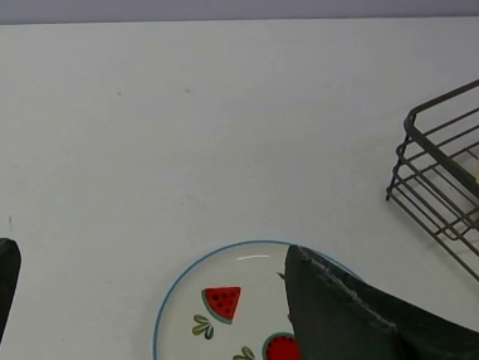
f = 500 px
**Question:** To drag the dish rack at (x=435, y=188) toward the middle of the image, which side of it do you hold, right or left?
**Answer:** left

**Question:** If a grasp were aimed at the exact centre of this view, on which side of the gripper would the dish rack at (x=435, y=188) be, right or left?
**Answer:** right

